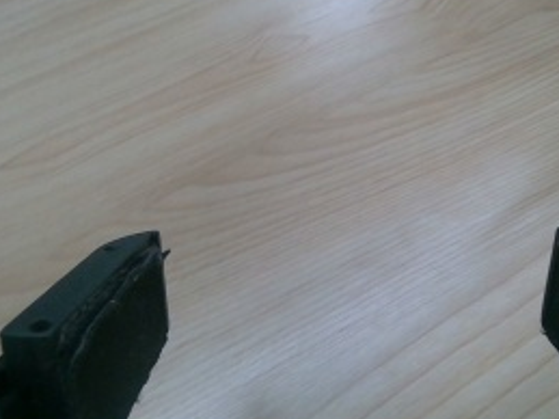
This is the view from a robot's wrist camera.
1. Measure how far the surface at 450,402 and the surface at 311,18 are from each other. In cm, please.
The distance is about 19.7 cm.
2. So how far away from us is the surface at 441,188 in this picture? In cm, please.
I'd estimate 19.2 cm.
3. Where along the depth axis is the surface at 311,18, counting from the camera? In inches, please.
About 9.8 in.
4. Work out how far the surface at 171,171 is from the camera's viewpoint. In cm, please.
About 20.8 cm from the camera.
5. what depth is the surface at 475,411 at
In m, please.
Maybe 0.148 m.
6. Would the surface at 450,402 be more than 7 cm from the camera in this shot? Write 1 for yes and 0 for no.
1
